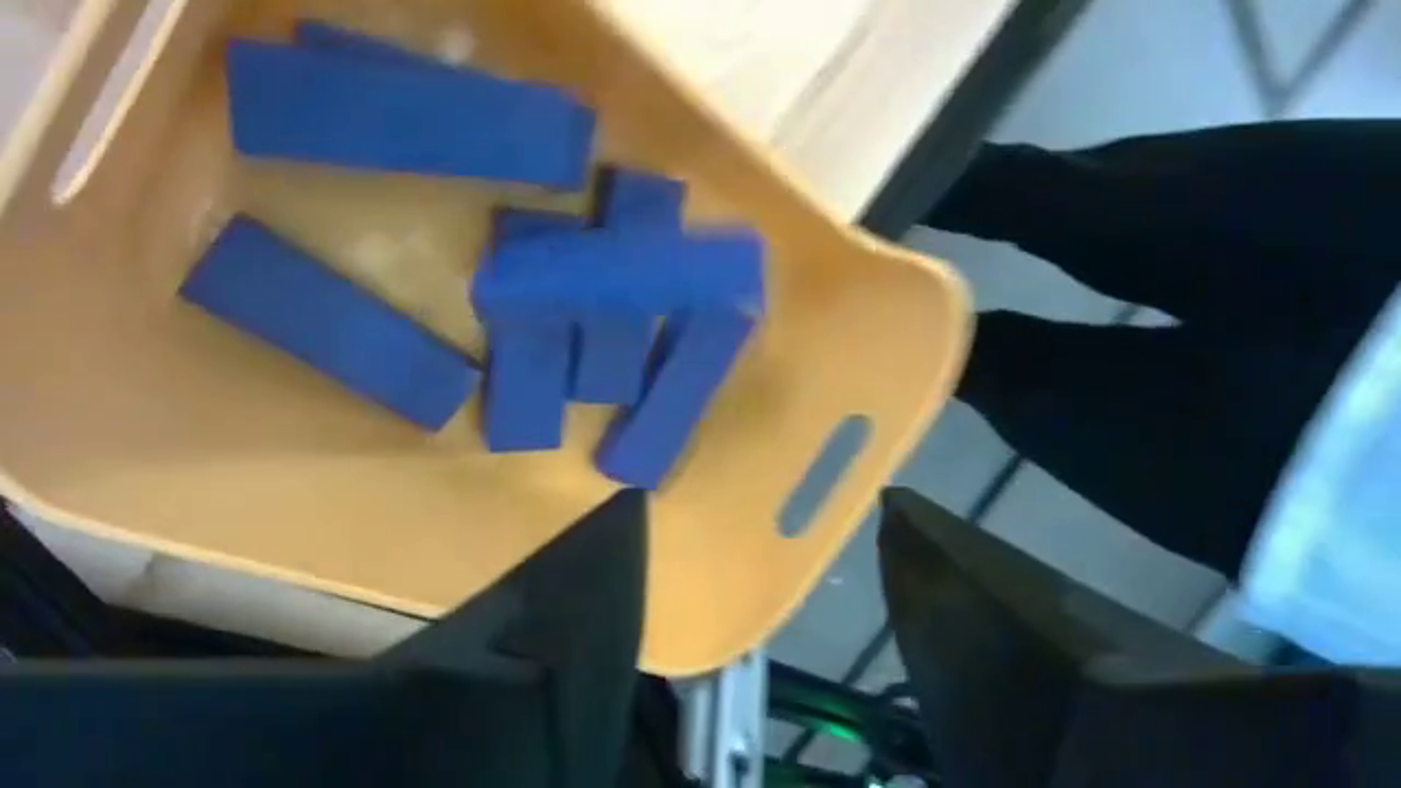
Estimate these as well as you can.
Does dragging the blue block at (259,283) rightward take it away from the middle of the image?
no
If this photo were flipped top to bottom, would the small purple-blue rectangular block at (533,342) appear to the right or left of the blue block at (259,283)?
right
